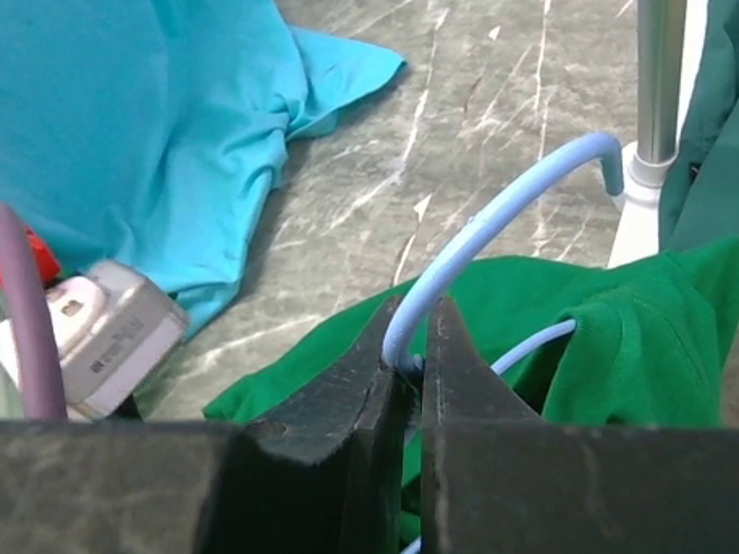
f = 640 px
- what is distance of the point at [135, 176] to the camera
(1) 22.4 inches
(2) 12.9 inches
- 1
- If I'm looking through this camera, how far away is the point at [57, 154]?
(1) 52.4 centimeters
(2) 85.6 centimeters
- 1
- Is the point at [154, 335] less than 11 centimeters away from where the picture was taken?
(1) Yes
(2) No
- 2
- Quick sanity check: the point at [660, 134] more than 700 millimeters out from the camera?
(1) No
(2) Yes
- 1
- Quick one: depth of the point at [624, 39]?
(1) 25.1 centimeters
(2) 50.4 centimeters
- 2
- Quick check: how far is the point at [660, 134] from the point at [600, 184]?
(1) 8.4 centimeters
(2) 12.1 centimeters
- 1
